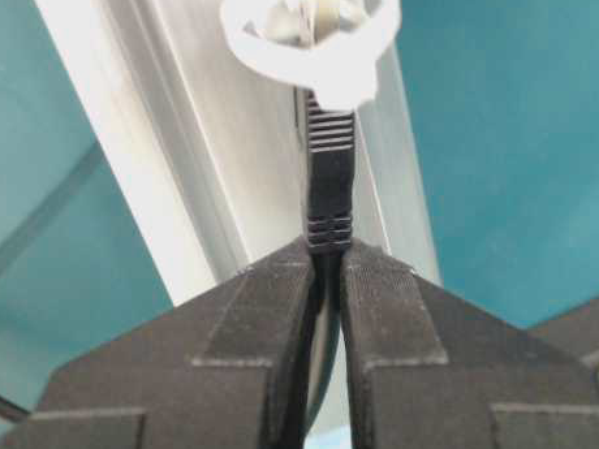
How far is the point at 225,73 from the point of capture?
0.581ft

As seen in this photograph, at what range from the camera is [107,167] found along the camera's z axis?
19.4 cm

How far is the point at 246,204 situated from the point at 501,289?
3.41 inches

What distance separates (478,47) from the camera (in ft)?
0.643

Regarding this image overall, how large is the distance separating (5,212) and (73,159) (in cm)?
2.1

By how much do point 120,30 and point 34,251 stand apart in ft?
0.223

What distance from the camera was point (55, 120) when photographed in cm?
18.6

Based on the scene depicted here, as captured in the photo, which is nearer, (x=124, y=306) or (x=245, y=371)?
(x=245, y=371)

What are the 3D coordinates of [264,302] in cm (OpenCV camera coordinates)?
(-0.5, 1.0, 11.4)

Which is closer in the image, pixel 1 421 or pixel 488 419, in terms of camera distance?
pixel 488 419

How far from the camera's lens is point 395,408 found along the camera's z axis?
0.085 m

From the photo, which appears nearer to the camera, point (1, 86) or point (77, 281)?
point (1, 86)

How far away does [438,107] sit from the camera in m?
0.203

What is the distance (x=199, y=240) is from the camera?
7.36 inches

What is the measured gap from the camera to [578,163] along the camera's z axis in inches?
8.69

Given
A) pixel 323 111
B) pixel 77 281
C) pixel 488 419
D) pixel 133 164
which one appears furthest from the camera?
pixel 77 281

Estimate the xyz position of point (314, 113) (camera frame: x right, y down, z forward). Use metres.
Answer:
(0.002, -0.016, 0.119)

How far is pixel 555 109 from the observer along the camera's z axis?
8.26 inches

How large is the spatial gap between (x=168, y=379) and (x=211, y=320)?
19 millimetres

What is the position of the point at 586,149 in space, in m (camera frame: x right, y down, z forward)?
(0.075, -0.020, 0.219)

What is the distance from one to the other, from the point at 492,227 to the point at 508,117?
0.033 m

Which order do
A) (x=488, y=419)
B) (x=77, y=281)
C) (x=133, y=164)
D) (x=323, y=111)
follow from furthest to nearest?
(x=77, y=281), (x=133, y=164), (x=323, y=111), (x=488, y=419)

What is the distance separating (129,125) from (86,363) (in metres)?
0.086
